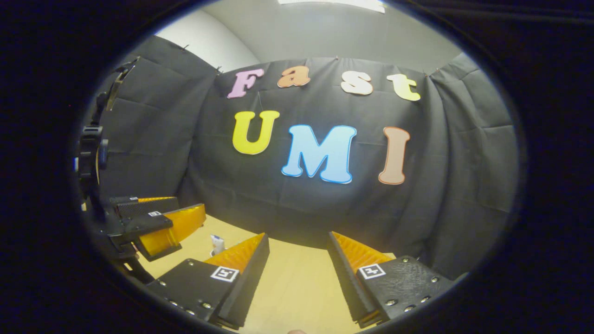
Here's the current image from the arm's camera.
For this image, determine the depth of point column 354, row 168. around 0.673 metres
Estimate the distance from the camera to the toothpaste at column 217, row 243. around 0.337 metres
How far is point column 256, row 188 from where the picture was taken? around 0.806 metres
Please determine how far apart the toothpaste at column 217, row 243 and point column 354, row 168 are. around 0.659 metres
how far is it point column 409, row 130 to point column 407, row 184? around 0.337 metres
